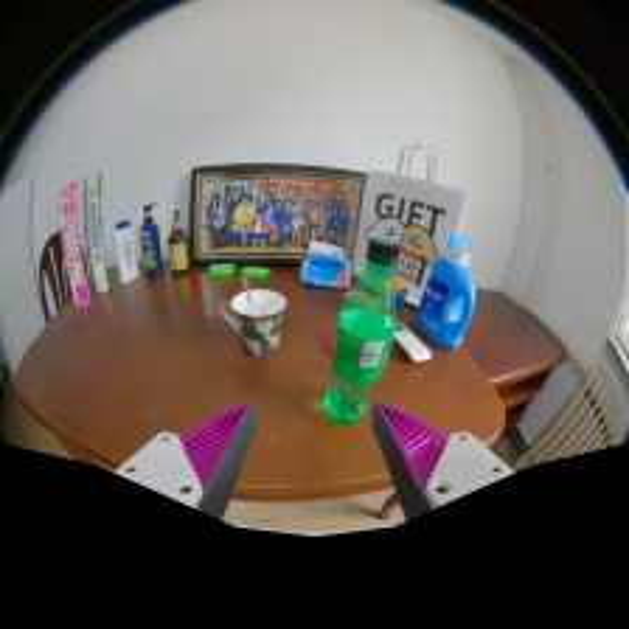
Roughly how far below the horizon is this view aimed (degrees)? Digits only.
31
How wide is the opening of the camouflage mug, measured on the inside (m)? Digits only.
0.09
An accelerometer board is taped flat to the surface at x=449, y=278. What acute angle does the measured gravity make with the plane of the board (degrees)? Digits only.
4
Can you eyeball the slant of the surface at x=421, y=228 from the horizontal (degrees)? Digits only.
89
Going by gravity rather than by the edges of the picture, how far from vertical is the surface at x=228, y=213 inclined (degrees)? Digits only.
11
